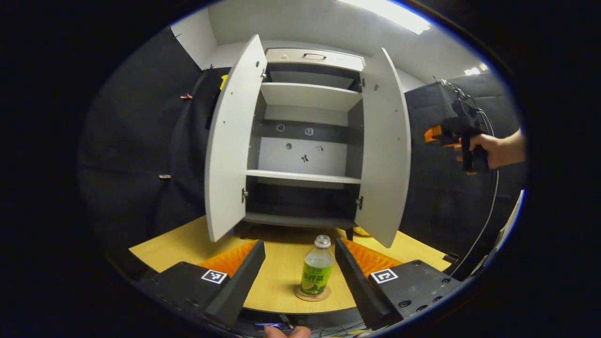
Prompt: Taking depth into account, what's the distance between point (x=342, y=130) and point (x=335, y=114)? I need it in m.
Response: 0.121 m

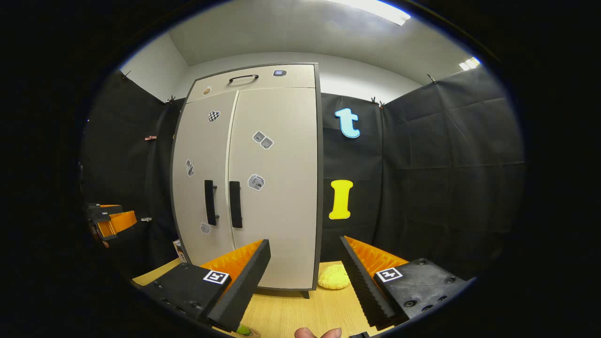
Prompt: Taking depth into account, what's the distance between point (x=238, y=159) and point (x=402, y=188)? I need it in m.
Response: 1.042 m

